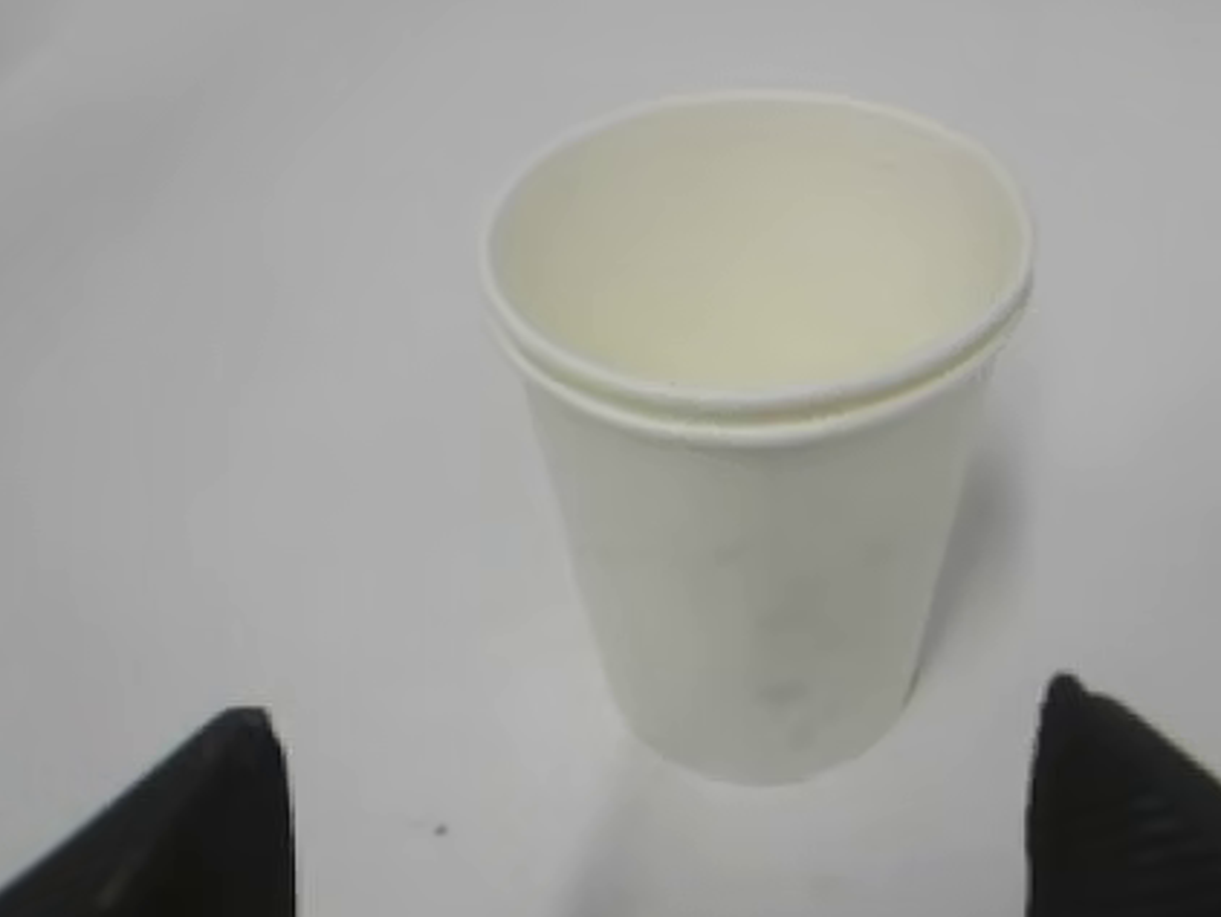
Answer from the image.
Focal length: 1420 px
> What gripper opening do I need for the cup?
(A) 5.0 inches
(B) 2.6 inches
(B) 2.6 inches
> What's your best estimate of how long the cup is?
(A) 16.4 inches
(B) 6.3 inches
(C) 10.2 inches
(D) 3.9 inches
(D) 3.9 inches
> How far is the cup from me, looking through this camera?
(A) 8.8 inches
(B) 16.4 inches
(A) 8.8 inches
